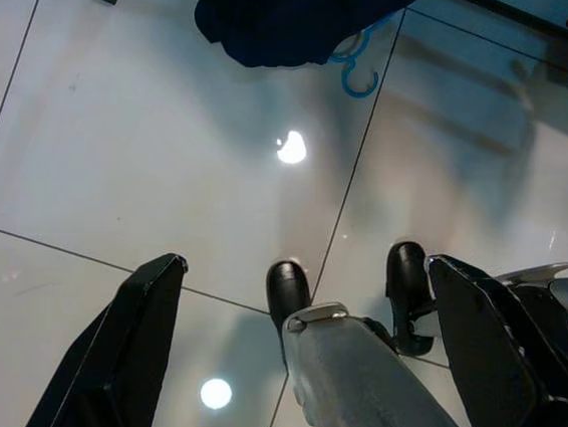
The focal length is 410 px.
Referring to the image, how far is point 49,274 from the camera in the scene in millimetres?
640

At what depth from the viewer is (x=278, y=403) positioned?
2.168 ft

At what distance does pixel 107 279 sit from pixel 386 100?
54.5cm

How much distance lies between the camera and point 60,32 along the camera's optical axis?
66.3 centimetres

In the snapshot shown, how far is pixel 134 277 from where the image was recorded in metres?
0.091

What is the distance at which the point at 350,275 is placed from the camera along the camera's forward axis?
26.62 inches

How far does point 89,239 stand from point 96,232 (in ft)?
0.051

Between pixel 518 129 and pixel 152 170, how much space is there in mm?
629

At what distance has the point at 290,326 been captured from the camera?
1.642 feet

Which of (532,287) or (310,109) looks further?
(310,109)

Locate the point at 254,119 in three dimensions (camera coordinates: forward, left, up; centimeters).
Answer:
(67.7, 4.9, 15.6)

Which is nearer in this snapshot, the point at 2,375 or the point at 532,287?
the point at 532,287

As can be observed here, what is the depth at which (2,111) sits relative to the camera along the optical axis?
2.127 feet

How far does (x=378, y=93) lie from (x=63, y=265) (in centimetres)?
58.7

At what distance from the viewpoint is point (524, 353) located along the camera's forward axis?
73 millimetres

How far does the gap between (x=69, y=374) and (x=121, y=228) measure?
625mm

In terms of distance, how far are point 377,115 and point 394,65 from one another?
0.090m

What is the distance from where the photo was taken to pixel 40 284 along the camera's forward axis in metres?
0.637

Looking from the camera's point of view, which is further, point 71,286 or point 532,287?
point 71,286

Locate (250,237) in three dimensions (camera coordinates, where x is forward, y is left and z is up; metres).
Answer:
(0.666, 0.055, -0.039)

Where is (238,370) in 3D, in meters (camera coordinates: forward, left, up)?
(0.656, 0.074, -0.253)
